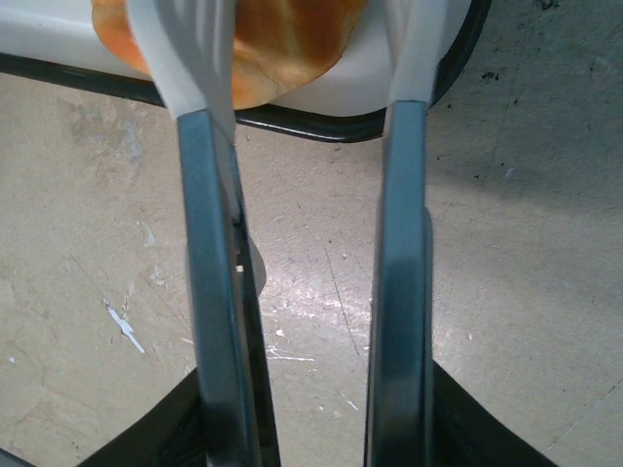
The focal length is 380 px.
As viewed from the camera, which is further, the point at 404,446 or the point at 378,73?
the point at 378,73

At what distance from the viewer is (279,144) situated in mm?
158

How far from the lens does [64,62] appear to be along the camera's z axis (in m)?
0.173

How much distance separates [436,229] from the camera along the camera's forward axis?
14.7cm

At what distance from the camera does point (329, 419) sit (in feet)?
0.614

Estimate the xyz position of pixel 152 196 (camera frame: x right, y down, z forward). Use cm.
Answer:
(-7.7, -1.7, 18.5)

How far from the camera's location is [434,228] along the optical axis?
14.8 cm

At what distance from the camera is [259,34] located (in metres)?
0.113

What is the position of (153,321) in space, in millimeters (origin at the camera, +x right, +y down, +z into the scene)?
(-86, 49, 206)

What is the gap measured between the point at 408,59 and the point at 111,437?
28.3cm

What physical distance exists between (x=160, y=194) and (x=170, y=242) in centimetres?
2.4

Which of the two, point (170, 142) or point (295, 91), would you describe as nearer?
point (295, 91)

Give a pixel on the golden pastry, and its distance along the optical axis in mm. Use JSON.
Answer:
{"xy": [283, 40], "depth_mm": 115}

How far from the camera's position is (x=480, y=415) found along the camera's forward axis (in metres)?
0.064

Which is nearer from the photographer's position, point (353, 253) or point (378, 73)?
point (378, 73)

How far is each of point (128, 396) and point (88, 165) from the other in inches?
5.44

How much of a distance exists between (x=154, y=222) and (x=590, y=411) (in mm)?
205

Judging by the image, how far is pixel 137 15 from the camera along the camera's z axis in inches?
2.74
